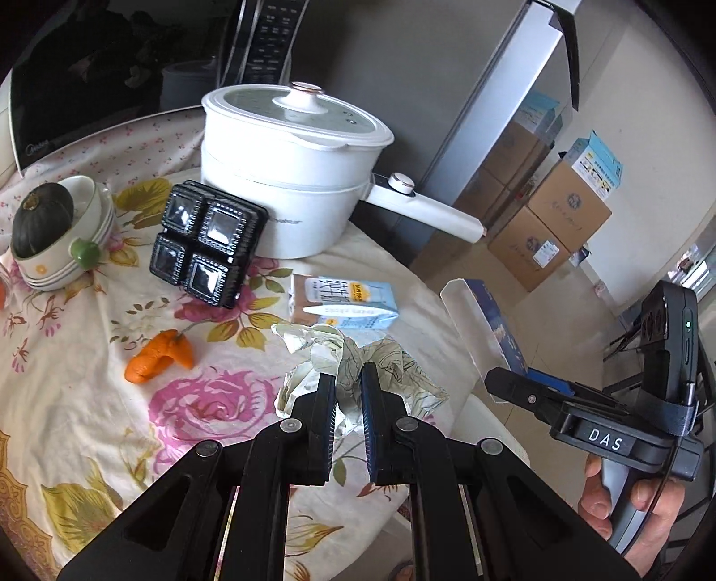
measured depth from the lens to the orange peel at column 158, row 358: 0.195 meters
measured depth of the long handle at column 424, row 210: 0.366 meters
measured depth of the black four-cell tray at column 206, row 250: 0.238 meters
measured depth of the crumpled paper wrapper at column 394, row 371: 0.130 meters
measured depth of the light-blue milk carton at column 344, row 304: 0.289 meters
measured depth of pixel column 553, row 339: 1.046 meters
